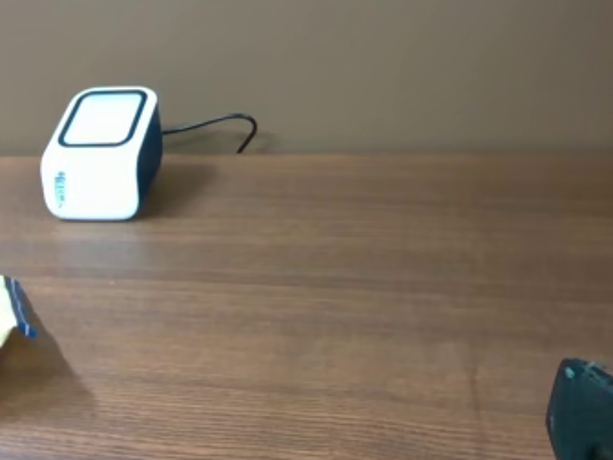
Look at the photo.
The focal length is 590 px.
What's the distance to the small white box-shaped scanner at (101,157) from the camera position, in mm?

around 511mm

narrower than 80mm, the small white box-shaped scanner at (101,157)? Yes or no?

no

